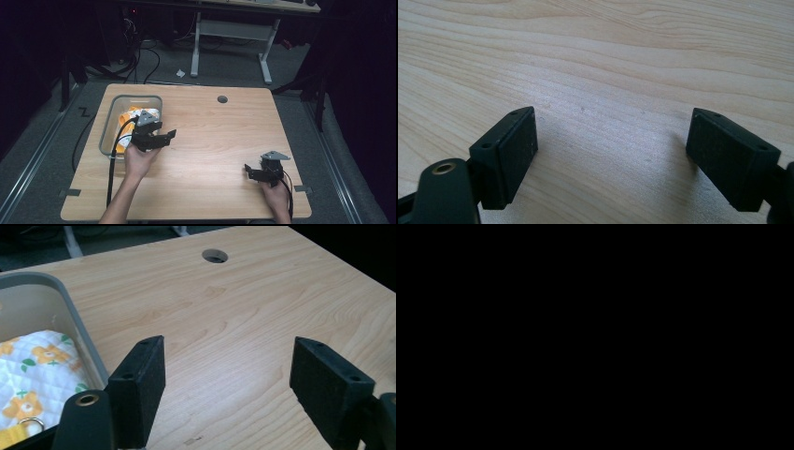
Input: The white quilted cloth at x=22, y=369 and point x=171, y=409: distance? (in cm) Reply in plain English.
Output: Measured point to point, the white quilted cloth at x=22, y=369 and point x=171, y=409 are 14.2 cm apart.
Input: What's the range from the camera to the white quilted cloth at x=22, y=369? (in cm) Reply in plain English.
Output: The distance from the camera to the white quilted cloth at x=22, y=369 is 22.3 cm.
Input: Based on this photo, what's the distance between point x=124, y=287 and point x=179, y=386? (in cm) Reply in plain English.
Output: The Euclidean distance from point x=124, y=287 to point x=179, y=386 measures 18.7 cm.
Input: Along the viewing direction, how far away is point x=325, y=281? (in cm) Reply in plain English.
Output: The scene depth at point x=325, y=281 is 44.5 cm.
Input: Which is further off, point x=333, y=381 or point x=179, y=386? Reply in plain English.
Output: Of point x=333, y=381 and point x=179, y=386, the camera is farther from point x=179, y=386.
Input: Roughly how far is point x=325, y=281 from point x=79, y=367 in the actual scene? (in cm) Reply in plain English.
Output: From point x=325, y=281 to point x=79, y=367 it is 42.8 cm.
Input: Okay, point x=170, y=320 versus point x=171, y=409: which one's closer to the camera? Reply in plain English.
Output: Looking at point x=170, y=320 and point x=171, y=409, what sits nearer the lens is point x=171, y=409.
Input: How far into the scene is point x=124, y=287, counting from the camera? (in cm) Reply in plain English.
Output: Relative to the camera, point x=124, y=287 sits at a depth of 37.2 cm.
